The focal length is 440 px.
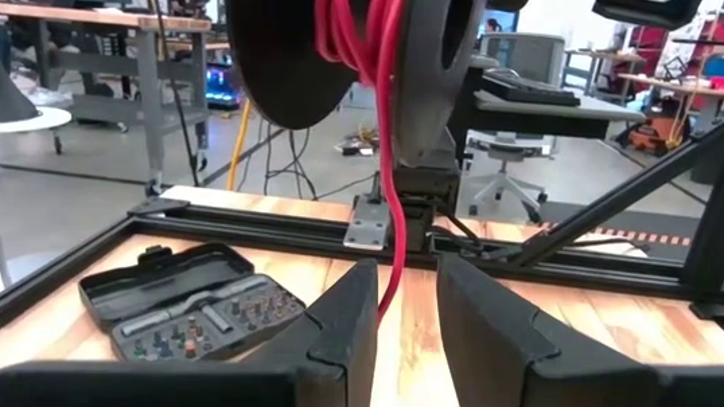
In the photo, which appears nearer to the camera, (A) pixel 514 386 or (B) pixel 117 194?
(A) pixel 514 386

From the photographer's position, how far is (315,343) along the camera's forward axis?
2.46 inches

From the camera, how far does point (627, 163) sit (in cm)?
398.1

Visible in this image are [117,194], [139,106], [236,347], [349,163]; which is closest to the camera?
[236,347]

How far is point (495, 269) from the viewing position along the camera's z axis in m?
0.547

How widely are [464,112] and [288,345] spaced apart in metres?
0.898

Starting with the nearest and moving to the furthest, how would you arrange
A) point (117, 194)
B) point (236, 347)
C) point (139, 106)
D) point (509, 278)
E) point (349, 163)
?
1. point (236, 347)
2. point (509, 278)
3. point (117, 194)
4. point (139, 106)
5. point (349, 163)

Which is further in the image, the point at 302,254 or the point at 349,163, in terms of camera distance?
the point at 349,163

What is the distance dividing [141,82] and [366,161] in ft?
5.576

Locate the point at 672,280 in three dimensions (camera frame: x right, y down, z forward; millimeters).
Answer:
(395, 98, 541)

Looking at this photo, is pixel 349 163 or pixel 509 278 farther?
pixel 349 163

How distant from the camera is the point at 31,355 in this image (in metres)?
0.374

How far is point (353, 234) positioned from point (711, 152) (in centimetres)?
42.5

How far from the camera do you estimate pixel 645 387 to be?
0.125ft

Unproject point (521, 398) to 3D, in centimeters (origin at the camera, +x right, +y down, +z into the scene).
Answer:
(2.3, 2.8, 6.2)

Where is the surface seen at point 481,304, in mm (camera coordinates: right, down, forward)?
(21, 18, 77)

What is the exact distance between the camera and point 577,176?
11.405ft

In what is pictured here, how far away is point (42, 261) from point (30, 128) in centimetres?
66.8

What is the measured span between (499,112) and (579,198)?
2431 millimetres

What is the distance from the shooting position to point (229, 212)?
624mm

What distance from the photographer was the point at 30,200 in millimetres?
2425

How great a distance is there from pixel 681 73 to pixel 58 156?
5.385 metres

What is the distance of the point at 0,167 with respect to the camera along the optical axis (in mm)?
2868
